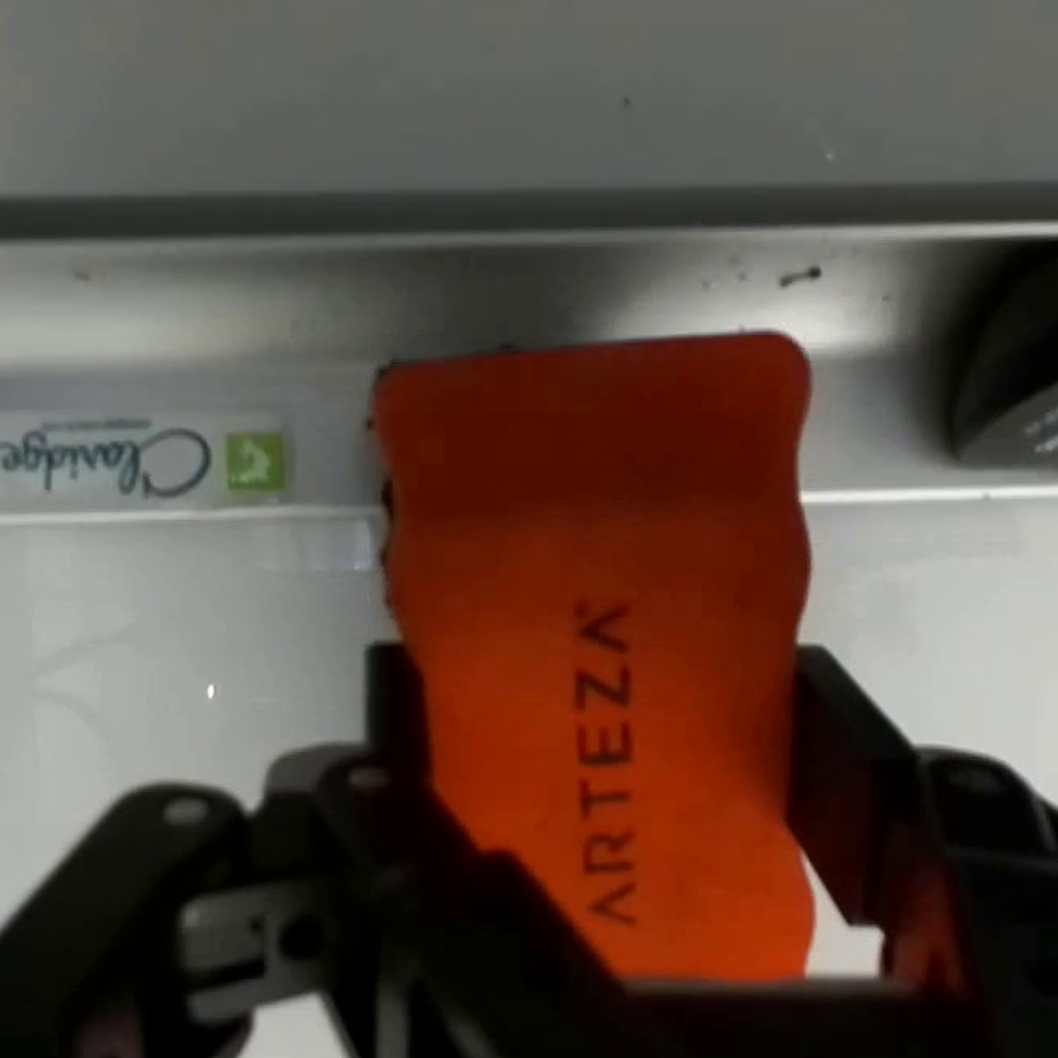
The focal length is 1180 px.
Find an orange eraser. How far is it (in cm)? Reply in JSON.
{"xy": [599, 533], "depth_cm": 14.8}
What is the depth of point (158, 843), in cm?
11.2
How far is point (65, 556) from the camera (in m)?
0.20
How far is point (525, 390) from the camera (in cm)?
14.5
